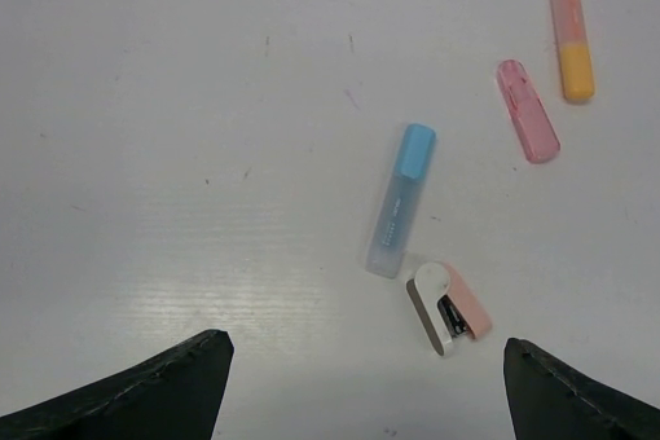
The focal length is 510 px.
Advance the TCP 0.15 m along its approach direction: would it remain short of the orange highlighter? Format: JSON
=> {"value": true}
Need the left-right offset of the orange highlighter wrt the fingertips. [meters] Format: JSON Use signs: + is right.
=> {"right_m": 0.151}
Moving forward 0.1 m along where it's aimed, does the hand stay short of the pink-and-white small stapler? Format: JSON
=> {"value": true}
Would you need to slide right to line up with the pink-and-white small stapler? Format: JSON
=> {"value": true}
